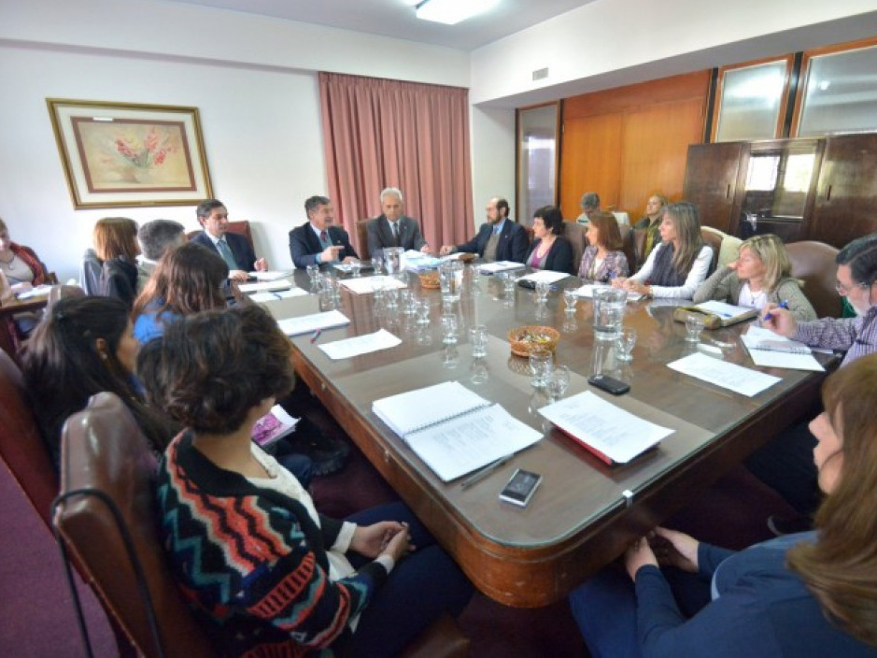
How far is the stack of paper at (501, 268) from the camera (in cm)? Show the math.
Opposite edges: (478, 270), (524, 264)
Actual size across the line of sight ~ 33.5 cm
Apparent size = sqrt((524 - 478)**2 + (270 - 264)**2) = 46 px
Focal length ~ 430 px
Distance = focal length * actual size / apparent size = 430 * 33.5 / 46 = 313.2 cm
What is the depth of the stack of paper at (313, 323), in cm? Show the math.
Opposite edges: (281, 329), (347, 316)
Actual size across the line of sight ~ 29.6 cm
Apparent size = sqrt((347 - 281)**2 + (329 - 316)**2) = 67 px
Distance = focal length * actual size / apparent size = 430 * 29.6 / 67 = 190.0 cm
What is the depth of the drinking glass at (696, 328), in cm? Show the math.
Opposite edges: (695, 311), (695, 343)
Actual size across the line of sight ~ 12.0 cm
Apparent size = 343 - 311 = 32 px
Distance = focal length * actual size / apparent size = 430 * 12.0 / 32 = 161.2 cm
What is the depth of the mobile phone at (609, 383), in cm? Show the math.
Opposite edges: (590, 376), (628, 392)
Actual size across the line of sight ~ 11.7 cm
Apparent size = sqrt((628 - 590)**2 + (392 - 376)**2) = 41 px
Distance = focal length * actual size / apparent size = 430 * 11.7 / 41 = 122.7 cm
